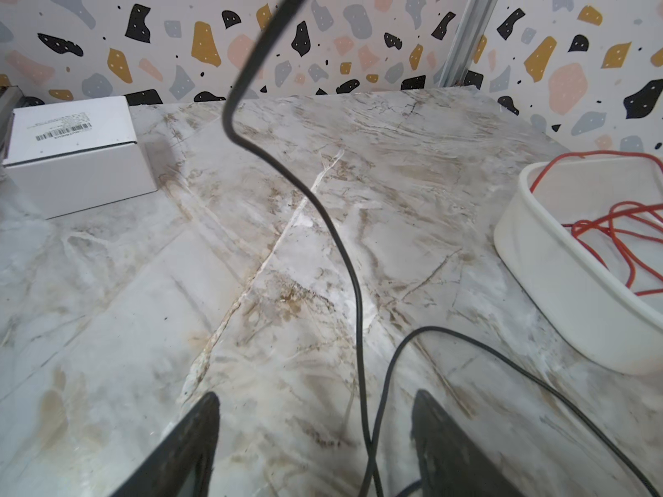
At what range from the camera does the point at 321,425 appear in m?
0.164

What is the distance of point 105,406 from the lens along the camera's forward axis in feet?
0.502

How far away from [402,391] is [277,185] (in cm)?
21.2

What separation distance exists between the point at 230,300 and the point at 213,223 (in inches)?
3.15

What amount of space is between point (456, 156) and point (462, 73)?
0.306m

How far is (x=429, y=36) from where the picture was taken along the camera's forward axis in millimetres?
523

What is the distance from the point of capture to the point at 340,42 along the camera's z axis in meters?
0.474

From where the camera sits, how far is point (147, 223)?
0.239 metres

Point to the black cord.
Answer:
(354,280)

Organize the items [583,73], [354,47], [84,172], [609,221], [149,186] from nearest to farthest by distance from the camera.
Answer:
[84,172], [149,186], [609,221], [583,73], [354,47]

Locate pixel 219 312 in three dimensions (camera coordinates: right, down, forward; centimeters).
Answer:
(-8.1, 4.3, 19.7)

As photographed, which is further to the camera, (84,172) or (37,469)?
(84,172)

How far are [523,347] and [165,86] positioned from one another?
0.541 m

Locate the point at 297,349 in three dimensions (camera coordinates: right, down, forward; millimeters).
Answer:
(-24, 64, 190)

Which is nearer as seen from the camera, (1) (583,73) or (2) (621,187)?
(2) (621,187)

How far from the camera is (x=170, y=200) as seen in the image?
10.23 inches

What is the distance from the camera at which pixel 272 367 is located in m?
0.180

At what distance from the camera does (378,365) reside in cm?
19.1
